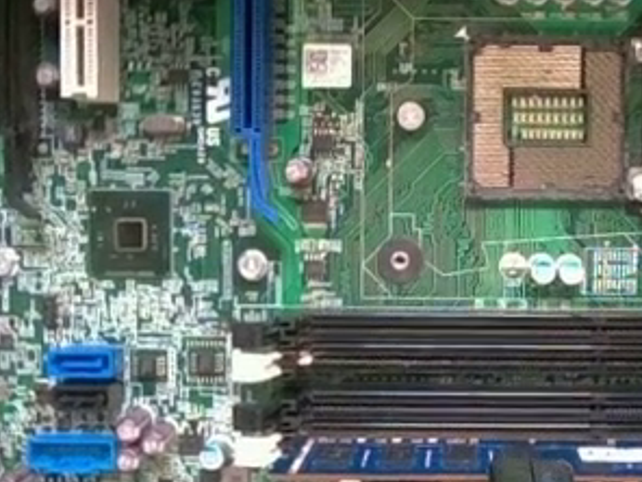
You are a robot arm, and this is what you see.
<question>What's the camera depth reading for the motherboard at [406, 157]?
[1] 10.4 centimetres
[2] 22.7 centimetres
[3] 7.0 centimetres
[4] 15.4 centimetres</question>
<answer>2</answer>
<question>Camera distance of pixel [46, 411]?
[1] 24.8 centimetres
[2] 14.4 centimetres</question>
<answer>1</answer>
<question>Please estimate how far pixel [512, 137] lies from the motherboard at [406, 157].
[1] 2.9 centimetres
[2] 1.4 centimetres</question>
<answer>1</answer>
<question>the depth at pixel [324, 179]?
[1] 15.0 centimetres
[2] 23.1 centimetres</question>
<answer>2</answer>
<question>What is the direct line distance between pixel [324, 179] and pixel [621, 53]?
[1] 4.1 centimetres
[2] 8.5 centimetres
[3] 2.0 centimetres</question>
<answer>2</answer>
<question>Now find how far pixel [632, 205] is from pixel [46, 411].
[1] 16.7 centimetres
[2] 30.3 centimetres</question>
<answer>1</answer>
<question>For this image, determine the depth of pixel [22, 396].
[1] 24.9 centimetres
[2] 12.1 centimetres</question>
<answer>1</answer>
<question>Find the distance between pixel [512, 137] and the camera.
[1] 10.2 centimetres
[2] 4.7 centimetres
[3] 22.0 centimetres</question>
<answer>3</answer>
